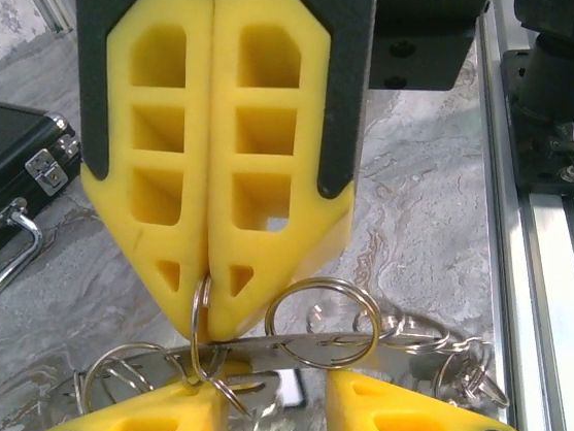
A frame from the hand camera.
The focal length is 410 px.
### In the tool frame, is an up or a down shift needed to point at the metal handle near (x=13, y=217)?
Down

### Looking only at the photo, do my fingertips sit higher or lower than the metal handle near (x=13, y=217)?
Lower

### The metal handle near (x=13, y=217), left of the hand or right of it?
Left

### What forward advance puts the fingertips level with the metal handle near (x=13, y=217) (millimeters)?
258 mm

